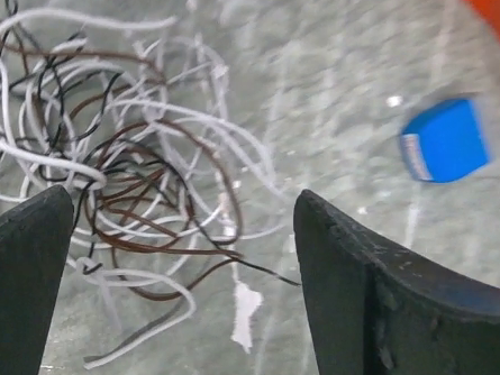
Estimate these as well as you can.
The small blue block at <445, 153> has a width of 4.6 centimetres.
